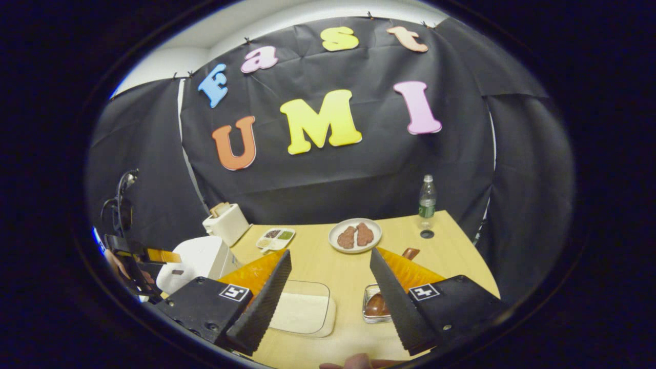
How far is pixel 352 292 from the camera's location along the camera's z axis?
34.1 centimetres

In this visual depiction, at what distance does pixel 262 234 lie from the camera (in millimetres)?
720

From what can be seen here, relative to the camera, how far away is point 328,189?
780 mm

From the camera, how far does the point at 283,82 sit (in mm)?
658

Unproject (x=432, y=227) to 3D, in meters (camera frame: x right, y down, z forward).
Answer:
(0.385, 0.166, 0.512)

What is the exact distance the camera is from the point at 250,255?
1.839ft

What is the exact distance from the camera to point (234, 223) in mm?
688

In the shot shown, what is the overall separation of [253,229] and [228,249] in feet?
1.300

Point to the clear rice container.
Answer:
[302, 312]

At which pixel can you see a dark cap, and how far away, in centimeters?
(425, 234), 49.0 centimeters

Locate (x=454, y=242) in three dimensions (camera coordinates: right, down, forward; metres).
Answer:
(0.414, 0.201, 0.400)

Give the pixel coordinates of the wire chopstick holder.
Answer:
(370, 312)

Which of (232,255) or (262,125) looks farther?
(262,125)

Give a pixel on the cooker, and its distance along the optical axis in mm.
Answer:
(198, 259), 293 mm

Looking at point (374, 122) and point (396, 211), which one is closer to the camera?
point (374, 122)

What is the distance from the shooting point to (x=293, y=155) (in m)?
0.765

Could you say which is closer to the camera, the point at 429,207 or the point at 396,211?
the point at 429,207

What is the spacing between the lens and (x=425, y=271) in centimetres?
8.9

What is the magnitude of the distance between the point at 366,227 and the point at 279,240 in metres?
0.360

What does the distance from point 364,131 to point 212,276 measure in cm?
79.6

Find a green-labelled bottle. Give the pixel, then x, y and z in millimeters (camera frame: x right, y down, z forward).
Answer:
(426, 201), at (329, 48, 485)

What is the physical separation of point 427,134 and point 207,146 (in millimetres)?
1205
